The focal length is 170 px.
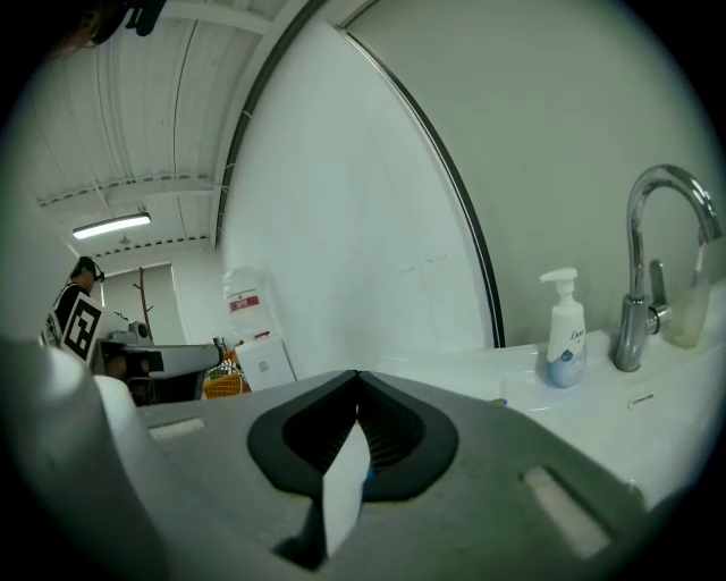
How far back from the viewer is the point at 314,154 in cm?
48.6

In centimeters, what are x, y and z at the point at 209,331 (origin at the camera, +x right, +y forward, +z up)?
(-297.2, 263.7, -82.8)

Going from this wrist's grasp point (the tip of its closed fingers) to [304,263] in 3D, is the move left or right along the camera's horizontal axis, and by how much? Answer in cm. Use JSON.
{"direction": "left", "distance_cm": 21.6}

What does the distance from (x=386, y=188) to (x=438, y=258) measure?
19.4cm

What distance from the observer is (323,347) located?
0.68m

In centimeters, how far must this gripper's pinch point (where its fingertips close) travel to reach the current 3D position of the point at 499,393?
28.7

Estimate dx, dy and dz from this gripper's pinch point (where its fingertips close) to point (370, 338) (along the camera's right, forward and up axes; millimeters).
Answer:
(32, 377, -90)

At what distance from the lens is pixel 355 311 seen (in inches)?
19.78

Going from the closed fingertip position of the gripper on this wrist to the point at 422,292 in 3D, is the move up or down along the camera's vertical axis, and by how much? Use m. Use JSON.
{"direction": "up", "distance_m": 0.047}

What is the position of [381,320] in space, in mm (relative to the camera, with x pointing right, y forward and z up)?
(53, 442, -82)

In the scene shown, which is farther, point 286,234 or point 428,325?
point 286,234

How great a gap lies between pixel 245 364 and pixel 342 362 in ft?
2.16

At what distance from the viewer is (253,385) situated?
0.83 metres

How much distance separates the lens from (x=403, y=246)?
0.36 metres

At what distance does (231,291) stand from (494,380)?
4.051ft

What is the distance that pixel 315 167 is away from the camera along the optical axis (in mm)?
494

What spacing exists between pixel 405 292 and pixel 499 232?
0.28m

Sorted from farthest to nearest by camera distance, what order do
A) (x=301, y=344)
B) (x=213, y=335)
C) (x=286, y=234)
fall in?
1. (x=213, y=335)
2. (x=301, y=344)
3. (x=286, y=234)

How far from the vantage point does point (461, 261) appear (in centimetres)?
28.5

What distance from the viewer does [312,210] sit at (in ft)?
1.79

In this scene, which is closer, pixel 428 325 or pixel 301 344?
pixel 428 325

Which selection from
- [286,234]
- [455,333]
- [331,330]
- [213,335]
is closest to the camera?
[455,333]

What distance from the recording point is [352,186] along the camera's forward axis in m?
0.41

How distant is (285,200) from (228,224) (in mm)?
1833

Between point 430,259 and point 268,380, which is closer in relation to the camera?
point 430,259

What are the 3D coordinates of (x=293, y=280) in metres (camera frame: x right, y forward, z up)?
(-0.308, 0.738, 0.039)

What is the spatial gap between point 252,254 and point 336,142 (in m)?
1.06
